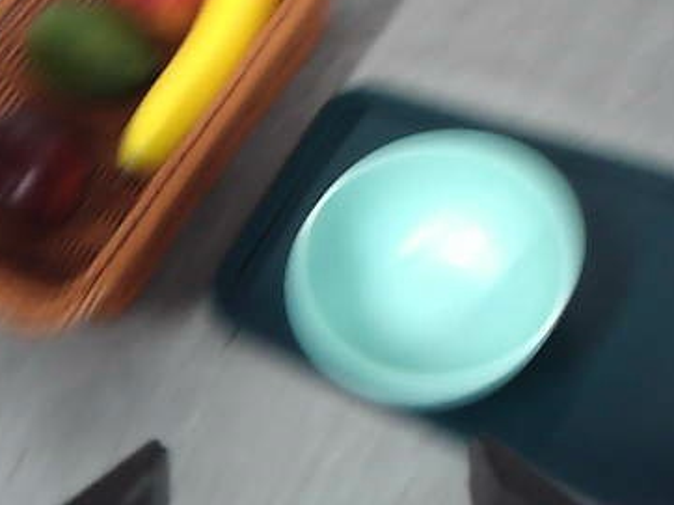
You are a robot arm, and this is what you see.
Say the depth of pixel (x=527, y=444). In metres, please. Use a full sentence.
Looking through the camera, pixel (x=527, y=444) is about 0.365 m away.

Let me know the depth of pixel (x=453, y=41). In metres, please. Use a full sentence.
From the lens, pixel (x=453, y=41) is about 0.491 m away.

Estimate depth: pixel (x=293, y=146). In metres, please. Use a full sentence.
Pixel (x=293, y=146) has a depth from the camera of 0.481 m.

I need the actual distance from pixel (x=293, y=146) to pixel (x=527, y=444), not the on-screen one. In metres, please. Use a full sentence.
The 3D distance between pixel (x=293, y=146) and pixel (x=527, y=444) comes to 0.214 m.

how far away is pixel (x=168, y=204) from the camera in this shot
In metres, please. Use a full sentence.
The distance between the camera and pixel (x=168, y=204) comes out to 0.414 m.

